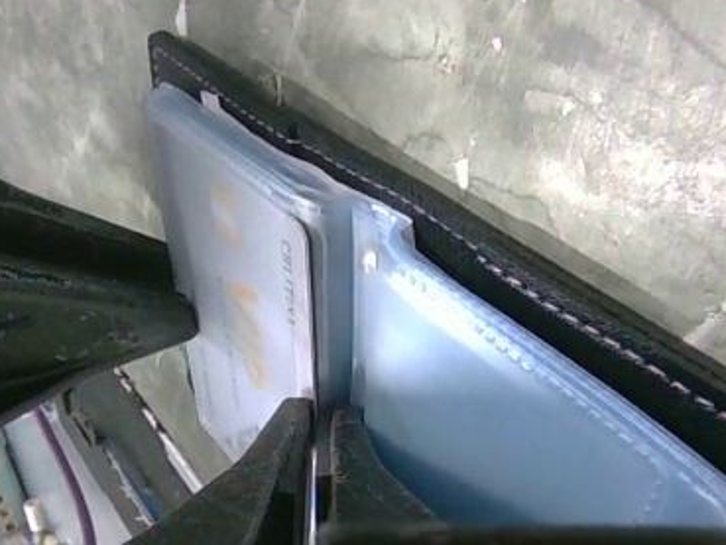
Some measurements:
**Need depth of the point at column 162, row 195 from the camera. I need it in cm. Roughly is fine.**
I'd say 17 cm.

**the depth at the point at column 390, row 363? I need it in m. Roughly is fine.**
Roughly 0.13 m from the viewpoint.

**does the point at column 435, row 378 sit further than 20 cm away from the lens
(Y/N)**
N.

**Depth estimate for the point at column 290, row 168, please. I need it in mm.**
Roughly 131 mm.

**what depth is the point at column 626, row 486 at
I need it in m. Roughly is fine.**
Approximately 0.09 m.

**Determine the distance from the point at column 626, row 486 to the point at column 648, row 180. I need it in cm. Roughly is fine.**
About 4 cm.

